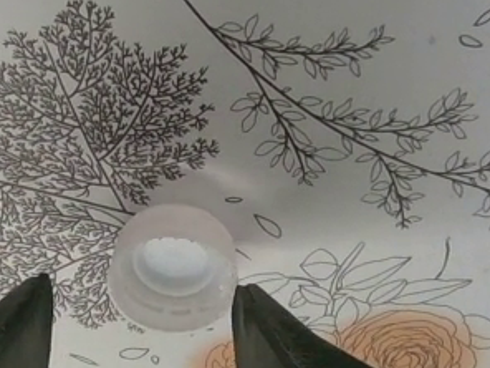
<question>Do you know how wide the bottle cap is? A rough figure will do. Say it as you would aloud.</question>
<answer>thirty millimetres</answer>
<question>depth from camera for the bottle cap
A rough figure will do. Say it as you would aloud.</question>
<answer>one hundred fifty-nine millimetres</answer>
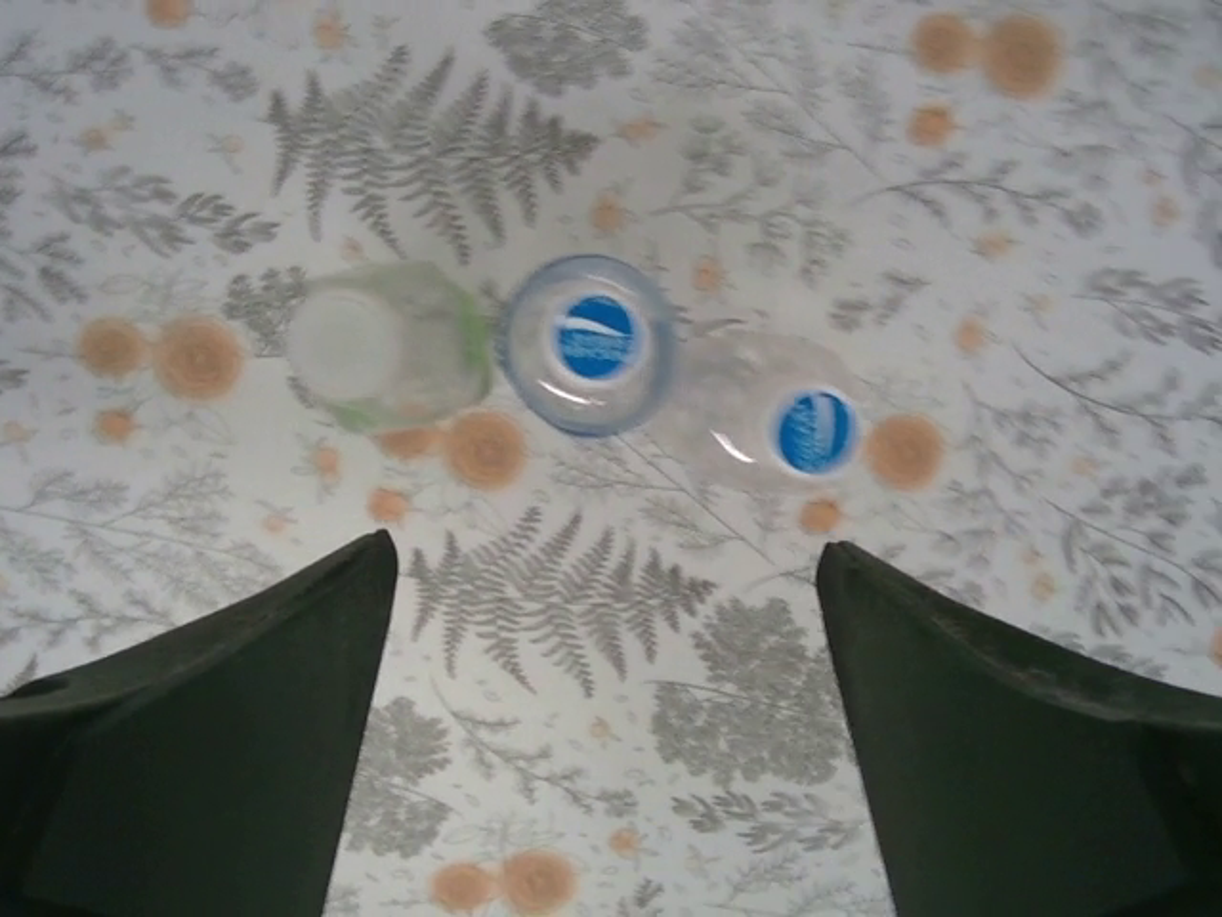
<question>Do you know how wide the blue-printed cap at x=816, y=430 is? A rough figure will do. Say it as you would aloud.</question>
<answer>twenty-three millimetres</answer>
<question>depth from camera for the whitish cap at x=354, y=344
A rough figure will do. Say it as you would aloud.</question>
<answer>two hundred sixteen millimetres</answer>
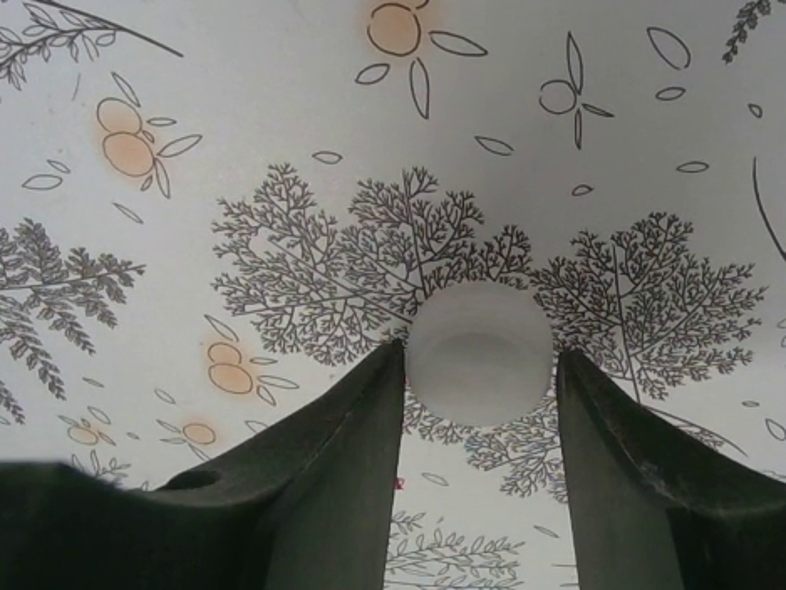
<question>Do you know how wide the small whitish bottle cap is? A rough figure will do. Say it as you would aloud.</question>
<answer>thirty-one millimetres</answer>
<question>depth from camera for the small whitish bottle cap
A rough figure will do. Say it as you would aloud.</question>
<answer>one hundred forty-one millimetres</answer>
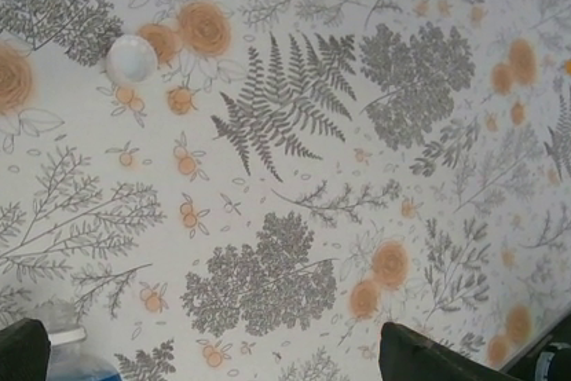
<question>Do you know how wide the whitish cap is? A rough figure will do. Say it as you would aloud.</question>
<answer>thirty-one millimetres</answer>
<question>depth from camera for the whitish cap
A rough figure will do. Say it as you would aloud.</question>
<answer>three hundred thirty-nine millimetres</answer>
